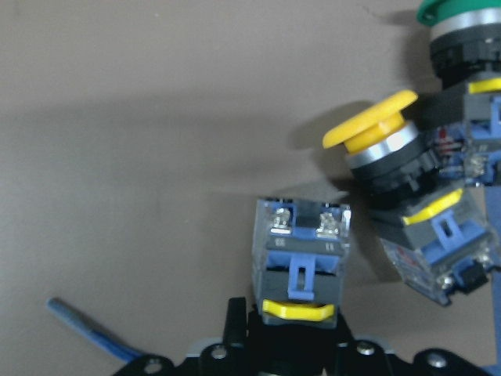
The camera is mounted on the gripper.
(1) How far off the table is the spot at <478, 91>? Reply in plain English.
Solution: It's 4 centimetres up.
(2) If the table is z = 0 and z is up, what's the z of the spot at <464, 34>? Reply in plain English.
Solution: Its height is 3 centimetres.
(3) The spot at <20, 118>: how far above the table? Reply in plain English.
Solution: Its height is 0 centimetres.
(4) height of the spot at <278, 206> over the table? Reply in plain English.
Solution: Its height is 4 centimetres.
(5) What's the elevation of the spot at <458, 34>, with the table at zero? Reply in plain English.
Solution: Its height is 3 centimetres.
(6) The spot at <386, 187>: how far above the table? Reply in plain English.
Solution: It's 3 centimetres up.
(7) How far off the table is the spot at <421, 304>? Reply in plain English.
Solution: It's 0 centimetres up.
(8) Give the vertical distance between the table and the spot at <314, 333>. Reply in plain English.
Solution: It's 4 centimetres up.
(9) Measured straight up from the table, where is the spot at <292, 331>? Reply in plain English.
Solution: Its height is 4 centimetres.
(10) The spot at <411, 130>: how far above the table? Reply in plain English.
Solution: It's 3 centimetres up.
